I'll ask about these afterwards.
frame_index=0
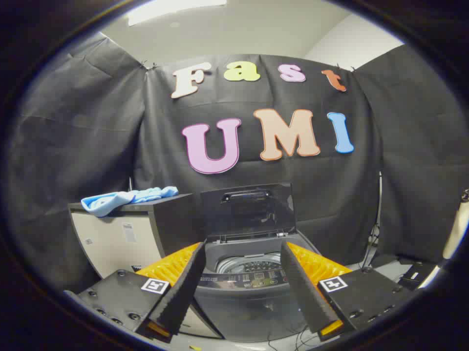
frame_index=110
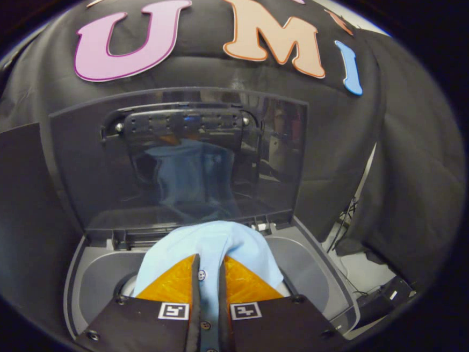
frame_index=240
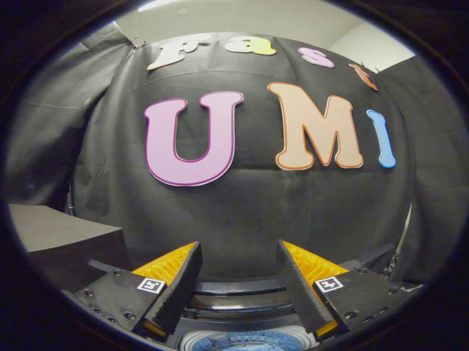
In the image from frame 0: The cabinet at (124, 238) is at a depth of 0.321 metres.
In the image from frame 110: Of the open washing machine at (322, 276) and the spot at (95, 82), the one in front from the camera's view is the open washing machine at (322, 276).
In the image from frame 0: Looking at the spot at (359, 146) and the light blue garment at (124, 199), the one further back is the spot at (359, 146).
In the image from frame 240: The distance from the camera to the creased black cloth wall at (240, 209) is 0.401 metres.
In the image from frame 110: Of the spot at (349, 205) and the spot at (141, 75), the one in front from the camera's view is the spot at (141, 75).
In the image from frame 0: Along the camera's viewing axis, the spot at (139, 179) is 0.773 metres out.
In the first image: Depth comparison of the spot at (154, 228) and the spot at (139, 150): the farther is the spot at (139, 150).
